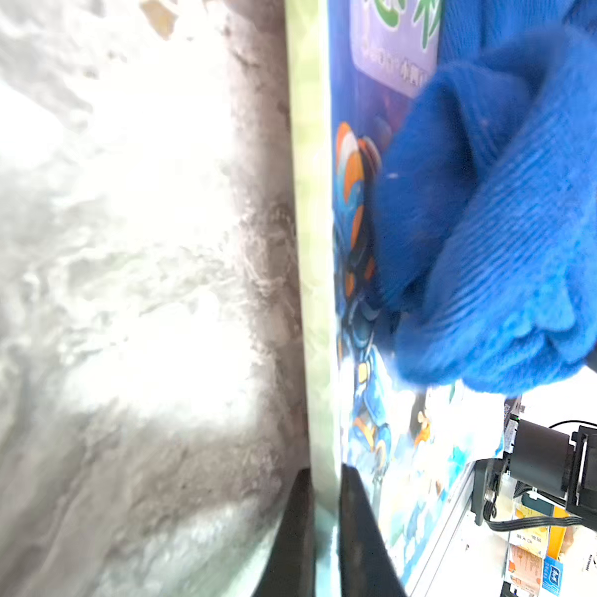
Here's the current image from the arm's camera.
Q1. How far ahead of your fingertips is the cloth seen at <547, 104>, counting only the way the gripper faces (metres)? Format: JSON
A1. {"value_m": 0.015}

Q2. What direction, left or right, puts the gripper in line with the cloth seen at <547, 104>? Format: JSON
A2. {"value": "right"}

